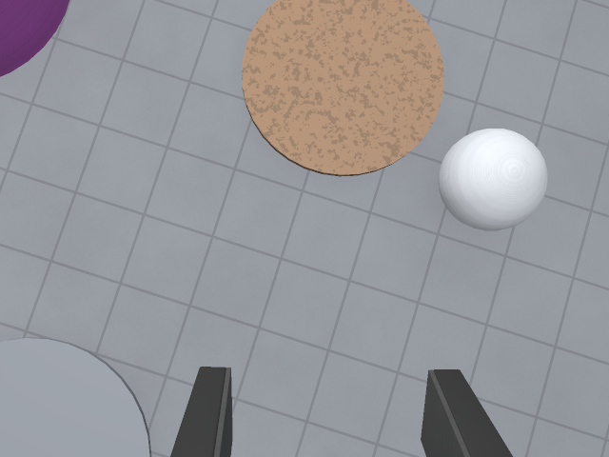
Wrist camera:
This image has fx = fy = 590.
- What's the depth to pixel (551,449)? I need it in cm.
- ~26.7 cm
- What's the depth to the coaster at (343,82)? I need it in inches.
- ~10.6 in
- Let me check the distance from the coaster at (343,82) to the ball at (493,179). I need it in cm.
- ~8.1 cm
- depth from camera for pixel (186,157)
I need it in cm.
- ~26.4 cm
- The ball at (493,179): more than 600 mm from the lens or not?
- no
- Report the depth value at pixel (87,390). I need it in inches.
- ~9.7 in
